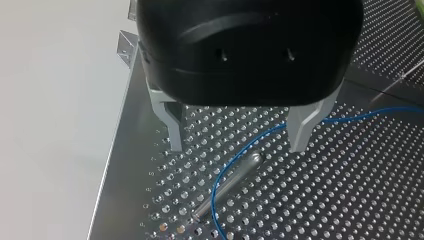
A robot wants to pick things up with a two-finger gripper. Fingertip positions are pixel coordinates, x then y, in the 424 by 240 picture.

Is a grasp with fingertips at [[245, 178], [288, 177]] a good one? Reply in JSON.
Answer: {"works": false, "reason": "finger_hits_object"}

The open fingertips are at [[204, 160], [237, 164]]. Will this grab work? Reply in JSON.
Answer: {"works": false, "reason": "finger_hits_object"}

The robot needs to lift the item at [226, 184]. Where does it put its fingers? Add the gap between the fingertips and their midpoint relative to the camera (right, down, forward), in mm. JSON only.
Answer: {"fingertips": [[220, 176], [264, 170]], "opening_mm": 44, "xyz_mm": [24, 37, 258]}

